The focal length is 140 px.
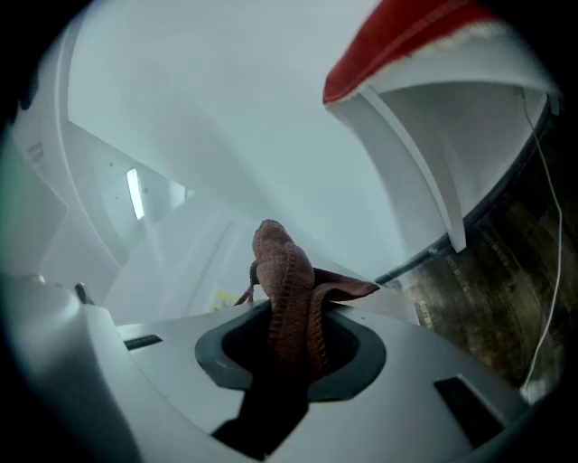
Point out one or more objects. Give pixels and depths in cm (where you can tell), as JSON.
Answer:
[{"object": "reddish-brown cloth", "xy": [284, 281], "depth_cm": 8.8}, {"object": "wooden floor", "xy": [506, 272]}]

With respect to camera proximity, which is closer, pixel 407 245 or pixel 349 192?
pixel 349 192

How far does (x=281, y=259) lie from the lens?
0.099 m

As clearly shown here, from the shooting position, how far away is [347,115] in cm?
21.6

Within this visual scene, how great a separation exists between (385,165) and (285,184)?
0.255 metres

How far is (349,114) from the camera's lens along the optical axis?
0.214 metres

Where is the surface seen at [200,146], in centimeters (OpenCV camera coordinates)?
(-23.1, -22.1, 27.9)

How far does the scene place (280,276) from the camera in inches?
3.63

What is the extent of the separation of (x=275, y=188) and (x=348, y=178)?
188 mm

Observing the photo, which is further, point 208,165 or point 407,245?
point 407,245

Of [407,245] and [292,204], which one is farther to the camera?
[407,245]

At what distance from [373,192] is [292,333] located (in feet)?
1.234

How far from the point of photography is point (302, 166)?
30.6 centimetres

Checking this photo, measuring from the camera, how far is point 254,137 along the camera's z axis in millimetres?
268

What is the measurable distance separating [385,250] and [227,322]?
56.0cm

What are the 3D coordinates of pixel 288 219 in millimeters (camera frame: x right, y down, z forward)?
(-8, -42, 411)

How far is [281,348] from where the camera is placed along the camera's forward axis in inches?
2.61

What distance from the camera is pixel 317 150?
0.912 ft
